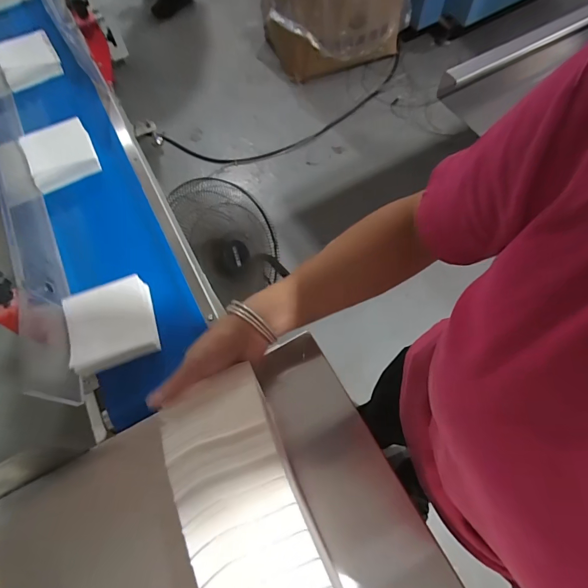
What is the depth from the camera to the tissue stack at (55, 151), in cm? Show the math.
Opposite edges: (28, 167), (91, 140)
True size across the view ≈ 11.6 cm
Size in the image = √((91 − 28)² + (167 − 140)²) = 69 px
Focal length ≈ 370 px
Distance = focal length × true size ÷ size in the image = 370 × 11.6 ÷ 69 = 62.2 cm
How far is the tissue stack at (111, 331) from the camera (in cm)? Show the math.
Opposite edges: (68, 340), (154, 310)
True size across the view ≈ 12.0 cm
Size in the image = √((154 − 68)² + (340 − 310)²) = 91 px
Distance = focal length × true size ÷ size in the image = 370 × 12.0 ÷ 91 = 48.8 cm
